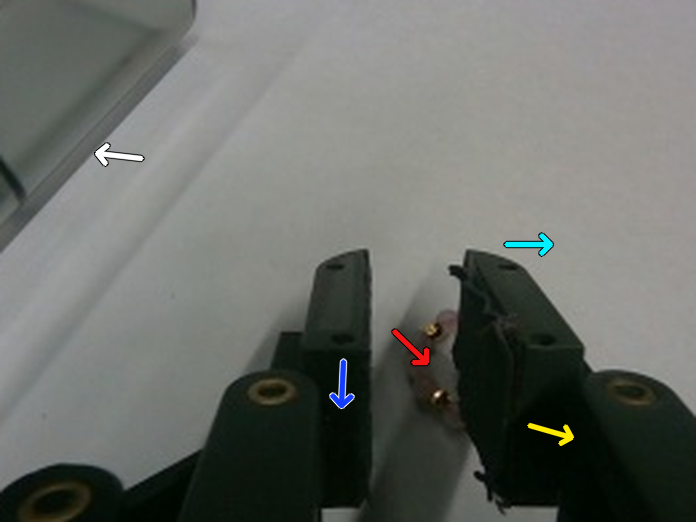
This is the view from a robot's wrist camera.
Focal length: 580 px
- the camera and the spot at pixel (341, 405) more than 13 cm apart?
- nope
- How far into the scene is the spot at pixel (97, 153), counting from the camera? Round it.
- about 13 cm
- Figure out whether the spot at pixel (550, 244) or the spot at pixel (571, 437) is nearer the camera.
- the spot at pixel (571, 437)
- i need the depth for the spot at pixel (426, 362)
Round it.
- about 11 cm
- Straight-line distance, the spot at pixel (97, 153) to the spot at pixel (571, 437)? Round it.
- about 12 cm
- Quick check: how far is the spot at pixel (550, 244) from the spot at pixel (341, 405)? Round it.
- about 7 cm
